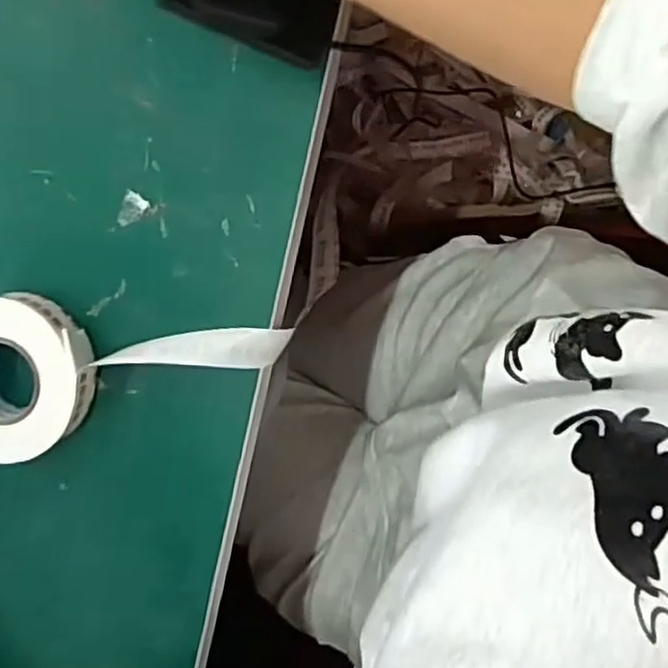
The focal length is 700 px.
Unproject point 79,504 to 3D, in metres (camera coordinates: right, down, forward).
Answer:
(-0.131, 0.084, 0.381)

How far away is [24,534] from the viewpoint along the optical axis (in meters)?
0.39

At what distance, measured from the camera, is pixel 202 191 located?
33.4cm

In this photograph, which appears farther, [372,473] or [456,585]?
[372,473]

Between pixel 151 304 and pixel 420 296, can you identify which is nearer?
pixel 151 304

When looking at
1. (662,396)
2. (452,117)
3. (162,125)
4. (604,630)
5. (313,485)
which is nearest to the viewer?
(604,630)

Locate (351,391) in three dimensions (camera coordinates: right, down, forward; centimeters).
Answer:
(1.4, 4.2, 56.4)

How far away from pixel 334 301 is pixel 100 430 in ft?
0.76

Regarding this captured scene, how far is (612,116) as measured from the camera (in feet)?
0.80

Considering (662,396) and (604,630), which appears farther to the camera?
(662,396)

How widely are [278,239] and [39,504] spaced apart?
0.621ft

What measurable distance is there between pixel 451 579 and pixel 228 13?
0.740 feet

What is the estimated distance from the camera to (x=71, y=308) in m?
0.36

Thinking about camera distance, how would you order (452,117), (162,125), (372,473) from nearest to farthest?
(162,125) < (372,473) < (452,117)

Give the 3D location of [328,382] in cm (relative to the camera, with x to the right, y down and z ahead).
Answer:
(-0.4, 3.5, 56.6)

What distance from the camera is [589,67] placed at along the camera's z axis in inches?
9.33

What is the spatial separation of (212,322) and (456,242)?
27.7 centimetres

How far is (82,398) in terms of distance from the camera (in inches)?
13.94

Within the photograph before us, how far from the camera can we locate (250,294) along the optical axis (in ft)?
1.10

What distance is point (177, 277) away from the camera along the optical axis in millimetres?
343

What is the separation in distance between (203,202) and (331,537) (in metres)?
0.29

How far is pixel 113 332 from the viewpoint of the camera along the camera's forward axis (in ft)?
1.17

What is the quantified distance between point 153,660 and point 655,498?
0.29 m
